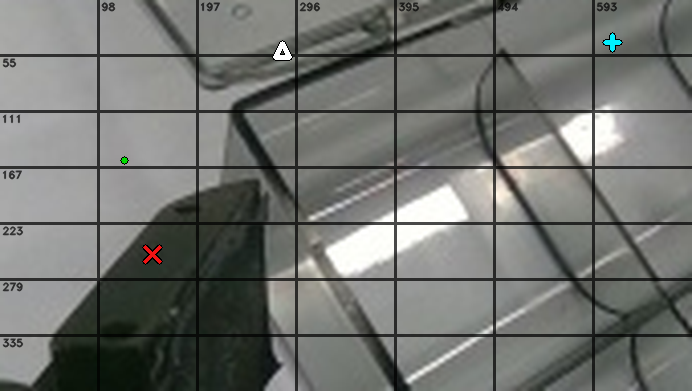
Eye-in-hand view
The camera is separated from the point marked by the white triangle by 14cm.
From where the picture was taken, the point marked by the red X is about 9cm away.
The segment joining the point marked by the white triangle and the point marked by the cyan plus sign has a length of 10cm.
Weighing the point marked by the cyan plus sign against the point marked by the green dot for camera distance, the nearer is the point marked by the green dot.
